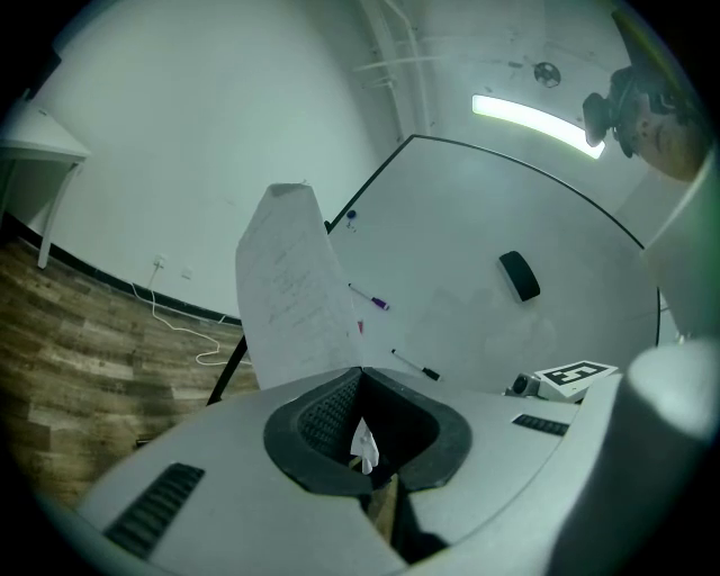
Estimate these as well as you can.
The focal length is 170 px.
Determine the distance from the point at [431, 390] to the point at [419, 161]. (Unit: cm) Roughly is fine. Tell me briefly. Looks like 70 centimetres.
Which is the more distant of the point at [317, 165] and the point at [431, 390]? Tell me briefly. The point at [317, 165] is further away.
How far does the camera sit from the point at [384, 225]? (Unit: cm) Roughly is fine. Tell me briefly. I'd say 46 centimetres.
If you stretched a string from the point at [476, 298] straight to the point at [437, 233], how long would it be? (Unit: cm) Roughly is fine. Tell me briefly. I get 19 centimetres.
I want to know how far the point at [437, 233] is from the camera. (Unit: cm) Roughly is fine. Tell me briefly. 40 centimetres from the camera.
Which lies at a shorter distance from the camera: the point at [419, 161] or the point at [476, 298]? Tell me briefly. The closer one is the point at [476, 298].
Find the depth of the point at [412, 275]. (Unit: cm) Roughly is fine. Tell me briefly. The camera is 39 centimetres from the point at [412, 275].
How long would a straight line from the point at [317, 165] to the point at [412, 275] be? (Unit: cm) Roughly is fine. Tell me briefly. About 171 centimetres apart.
